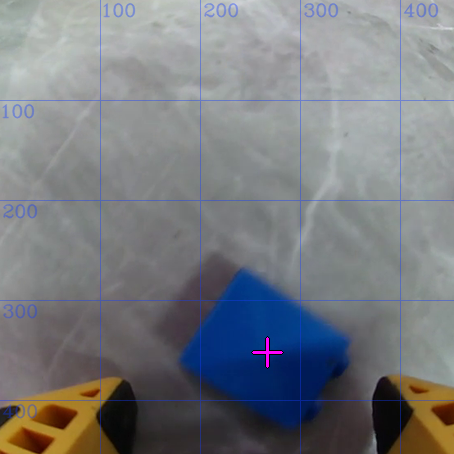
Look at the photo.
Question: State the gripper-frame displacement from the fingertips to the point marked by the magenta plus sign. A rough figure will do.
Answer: 0mm to the right, then 14mm up, then 5mm forward

